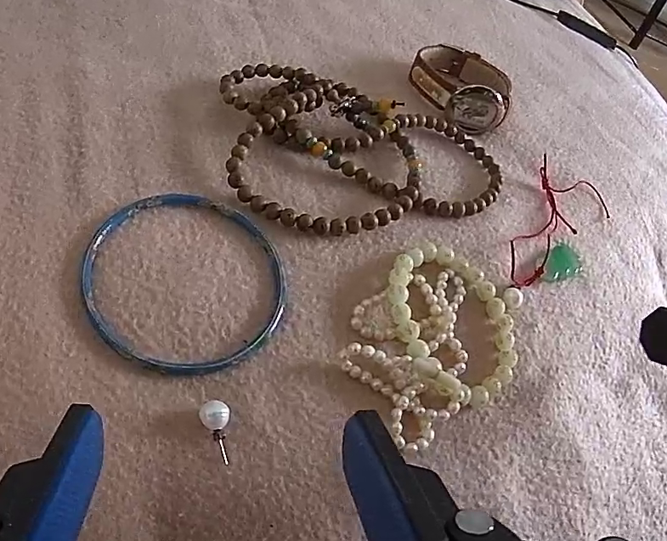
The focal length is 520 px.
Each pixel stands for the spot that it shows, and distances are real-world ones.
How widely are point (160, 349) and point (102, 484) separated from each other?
0.046 meters

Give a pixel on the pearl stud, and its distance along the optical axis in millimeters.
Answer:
(214, 417), 145 millimeters

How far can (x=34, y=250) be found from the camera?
0.525ft

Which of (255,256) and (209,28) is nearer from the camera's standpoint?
(255,256)

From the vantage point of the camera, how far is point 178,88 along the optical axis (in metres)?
0.225

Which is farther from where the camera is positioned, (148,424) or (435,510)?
(148,424)

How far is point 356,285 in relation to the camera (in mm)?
192

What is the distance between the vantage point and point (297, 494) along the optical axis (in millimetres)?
145

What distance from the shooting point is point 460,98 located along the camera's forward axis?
0.260 meters

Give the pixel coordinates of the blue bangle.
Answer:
(184,285)

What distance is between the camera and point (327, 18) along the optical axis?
29.9 centimetres

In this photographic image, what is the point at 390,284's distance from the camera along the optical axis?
0.626 ft

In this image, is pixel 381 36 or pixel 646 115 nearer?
pixel 381 36

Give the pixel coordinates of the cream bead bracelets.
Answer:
[438, 328]

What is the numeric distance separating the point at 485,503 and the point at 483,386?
0.041m

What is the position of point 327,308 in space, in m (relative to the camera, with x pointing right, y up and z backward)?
(-0.002, -0.013, -0.183)

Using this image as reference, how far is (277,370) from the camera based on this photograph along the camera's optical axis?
0.164 metres

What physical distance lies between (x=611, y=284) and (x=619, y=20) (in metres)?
1.914

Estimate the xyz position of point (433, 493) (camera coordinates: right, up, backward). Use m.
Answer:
(0.020, -0.040, -0.090)

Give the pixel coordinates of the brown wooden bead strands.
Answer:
(353,149)

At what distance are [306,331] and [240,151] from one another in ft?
0.252
